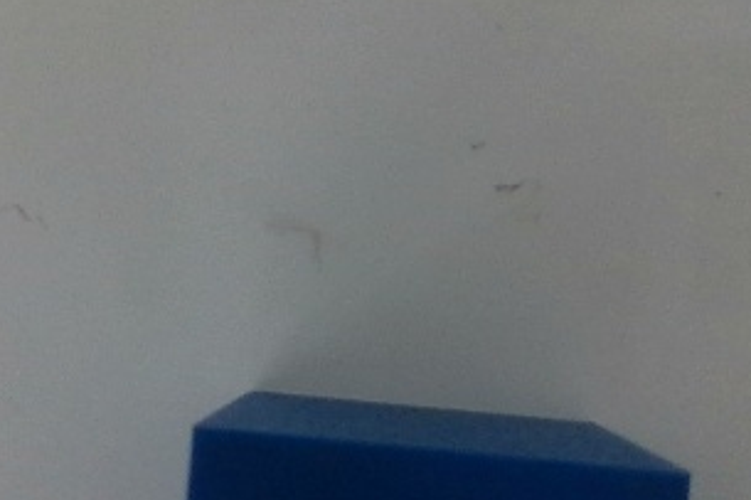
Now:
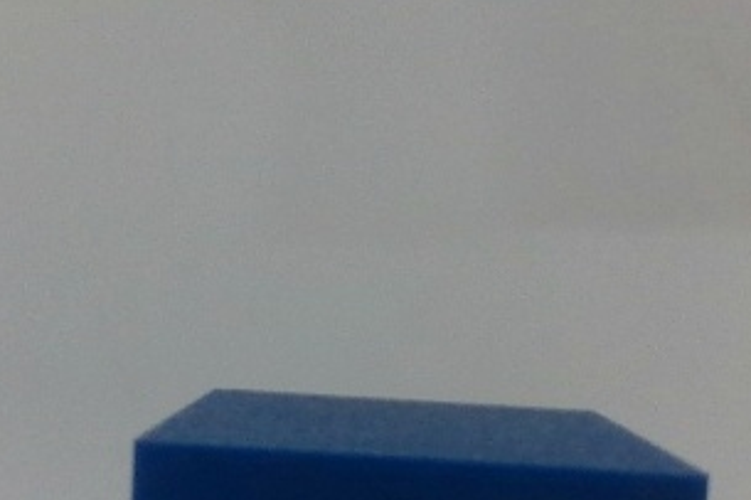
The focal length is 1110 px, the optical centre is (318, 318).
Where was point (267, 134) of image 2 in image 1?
hidden
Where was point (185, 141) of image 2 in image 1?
hidden
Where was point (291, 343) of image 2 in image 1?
out of view
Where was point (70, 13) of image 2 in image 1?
[49, 242]
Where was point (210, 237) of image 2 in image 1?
out of view
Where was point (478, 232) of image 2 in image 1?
out of view
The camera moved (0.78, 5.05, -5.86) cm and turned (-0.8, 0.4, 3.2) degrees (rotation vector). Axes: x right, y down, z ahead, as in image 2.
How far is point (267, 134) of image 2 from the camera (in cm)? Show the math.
Match in image 1: hidden, so can't triangulate
Estimated depth: about 22.4 cm
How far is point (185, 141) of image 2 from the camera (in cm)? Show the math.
Match in image 1: hidden, so can't triangulate
Estimated depth: about 22.5 cm
